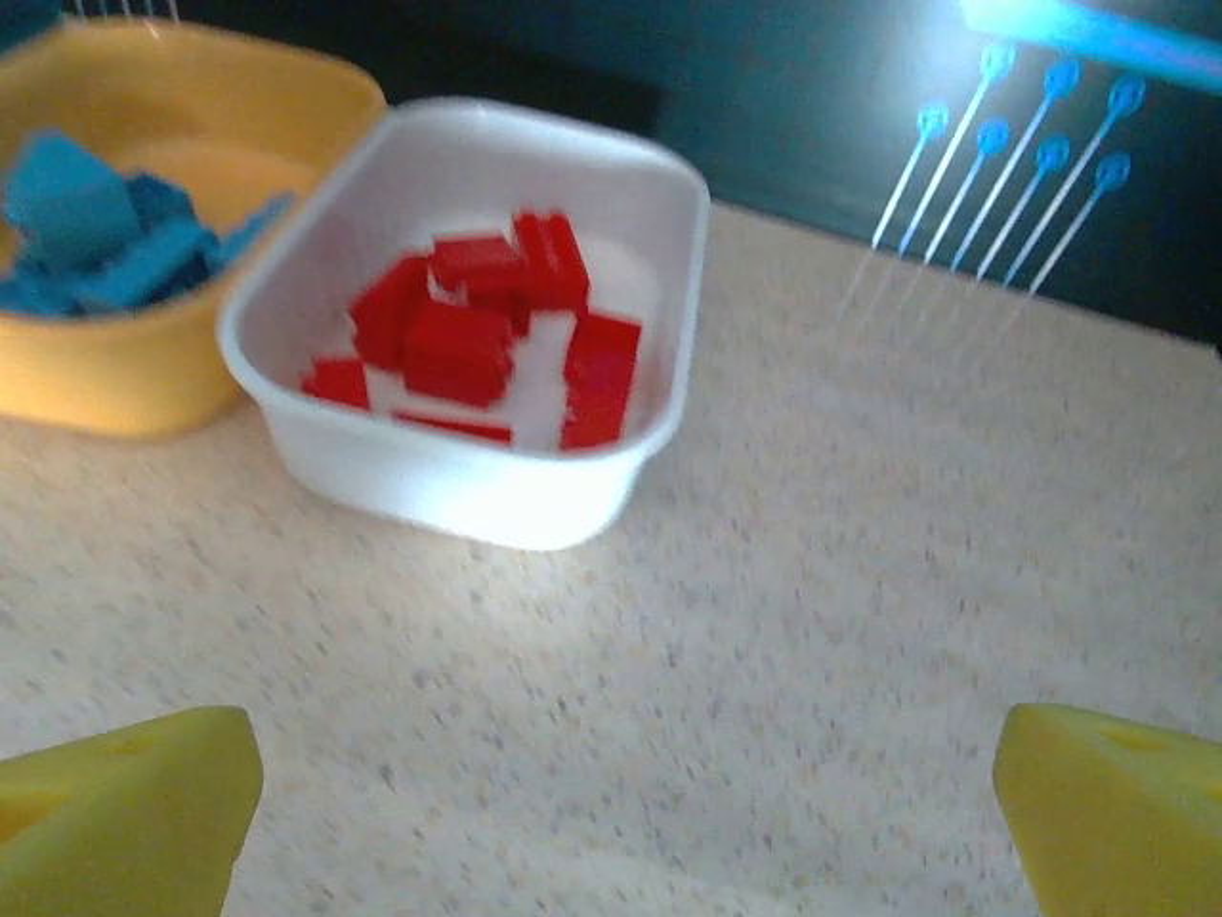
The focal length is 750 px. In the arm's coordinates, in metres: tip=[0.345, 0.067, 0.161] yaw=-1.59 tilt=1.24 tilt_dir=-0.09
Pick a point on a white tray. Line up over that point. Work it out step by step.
White tray: pixel (468, 488)
Going straight down, the gripper lands: below the picture
Offset right in the picture ≈ -0.032 m
Offset up in the picture ≈ 0.129 m
Picture right, in the arm's axes = (cos(yaw), sin(yaw)) = (cos(-1.59), sin(-1.59)) = (-0.019, -1.000)
Picture up, in the arm's axes = (-sin(yaw), cos(yaw)) = (1.000, -0.019)
Move = offset right × picture right + offset up × picture up = -0.032 × (-0.019, -1.000) + 0.129 × (1.000, -0.019) = (0.130, 0.030) m
Target = tip + move = (0.345, 0.067) + (0.130, 0.030) = (0.475, 0.097) m
Length of the move = √(0.130² + 0.030²) = 0.133 m
Lined up before moving (within 0.02 m)? 0.133 ≥ 0.02, so no
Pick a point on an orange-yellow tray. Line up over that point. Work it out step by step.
Orange-yellow tray: pixel (163, 363)
Going straight down, the gripper lands: below the picture
Offset right in the picture ≈ -0.143 m
Offset up in the picture ≈ 0.166 m
Picture right, in the arm's axes = (cos(yaw), sin(yaw)) = (cos(-1.59), sin(-1.59)) = (-0.019, -1.000)
Picture up, in the arm's axes = (-sin(yaw), cos(yaw)) = (1.000, -0.019)
Move = offset right × picture right + offset up × picture up = -0.143 × (-0.019, -1.000) + 0.166 × (1.000, -0.019) = (0.169, 0.140) m
Target = tip + move = (0.345, 0.067) + (0.169, 0.140) = (0.514, 0.207) m
Length of the move = √(0.169² + 0.140²) = 0.219 m
Lined up before moving (within 0.02 m)? 0.219 ≥ 0.02, so no
